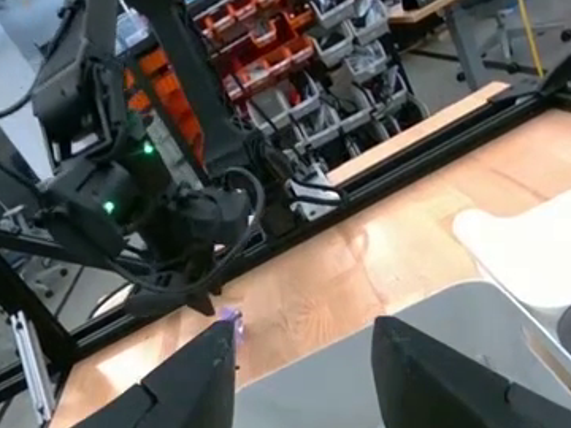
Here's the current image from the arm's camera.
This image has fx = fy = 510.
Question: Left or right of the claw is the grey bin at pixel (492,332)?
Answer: Right

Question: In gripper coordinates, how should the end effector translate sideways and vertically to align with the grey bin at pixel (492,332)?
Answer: Right 141 mm, down 107 mm

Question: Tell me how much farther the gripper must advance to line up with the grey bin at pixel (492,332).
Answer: 189 mm

